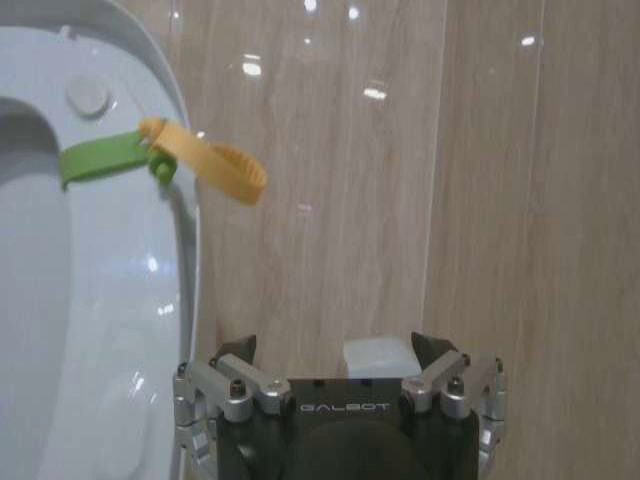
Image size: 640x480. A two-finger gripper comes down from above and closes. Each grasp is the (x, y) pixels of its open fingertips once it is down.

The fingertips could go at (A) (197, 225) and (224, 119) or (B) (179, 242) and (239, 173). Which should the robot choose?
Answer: A

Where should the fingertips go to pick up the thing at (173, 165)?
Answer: [[190, 201], [204, 135]]

